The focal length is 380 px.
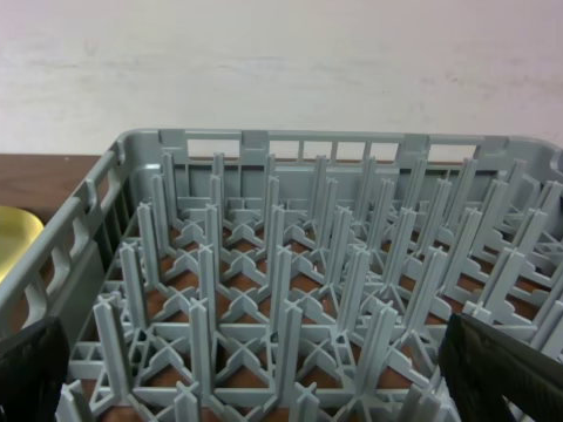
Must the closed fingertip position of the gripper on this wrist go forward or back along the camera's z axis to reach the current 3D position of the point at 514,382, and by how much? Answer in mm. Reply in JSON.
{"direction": "back", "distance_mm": 22}

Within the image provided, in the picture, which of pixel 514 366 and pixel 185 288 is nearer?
pixel 514 366

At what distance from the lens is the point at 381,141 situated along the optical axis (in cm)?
43.6

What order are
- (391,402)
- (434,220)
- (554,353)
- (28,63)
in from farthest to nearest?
(28,63) → (434,220) → (554,353) → (391,402)

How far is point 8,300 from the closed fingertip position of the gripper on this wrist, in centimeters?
16.9

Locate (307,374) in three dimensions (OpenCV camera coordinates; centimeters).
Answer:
(1.8, 11.7, 27.5)

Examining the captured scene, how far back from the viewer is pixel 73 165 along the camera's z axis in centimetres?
54.7

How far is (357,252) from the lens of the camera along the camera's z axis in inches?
10.88

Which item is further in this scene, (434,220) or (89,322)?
(434,220)

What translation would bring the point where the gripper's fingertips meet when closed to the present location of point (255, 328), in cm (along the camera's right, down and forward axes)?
(-1.2, 5.6, 19.8)

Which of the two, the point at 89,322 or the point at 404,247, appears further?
the point at 404,247

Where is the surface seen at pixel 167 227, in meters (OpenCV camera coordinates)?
(-0.119, 0.018, 0.385)

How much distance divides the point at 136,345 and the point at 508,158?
0.442 m

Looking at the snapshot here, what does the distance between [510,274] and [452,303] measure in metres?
0.068

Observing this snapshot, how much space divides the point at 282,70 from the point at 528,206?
13.88 inches

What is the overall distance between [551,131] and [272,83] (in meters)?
0.441

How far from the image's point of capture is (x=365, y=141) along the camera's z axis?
1.421 feet

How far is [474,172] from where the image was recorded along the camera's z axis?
0.432 m

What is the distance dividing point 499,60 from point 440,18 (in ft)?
0.360

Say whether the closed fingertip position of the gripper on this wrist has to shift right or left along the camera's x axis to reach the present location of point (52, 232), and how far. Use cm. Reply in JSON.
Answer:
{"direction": "left", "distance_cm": 14.5}

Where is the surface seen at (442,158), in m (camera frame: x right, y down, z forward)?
(0.205, -0.067, 0.505)

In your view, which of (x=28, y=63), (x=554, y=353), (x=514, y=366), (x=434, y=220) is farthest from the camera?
(x=28, y=63)

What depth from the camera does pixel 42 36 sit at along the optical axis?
49.2cm

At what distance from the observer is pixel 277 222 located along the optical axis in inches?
12.06

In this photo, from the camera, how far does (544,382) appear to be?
0.224ft

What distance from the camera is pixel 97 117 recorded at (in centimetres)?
55.3

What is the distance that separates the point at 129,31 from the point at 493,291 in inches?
20.40
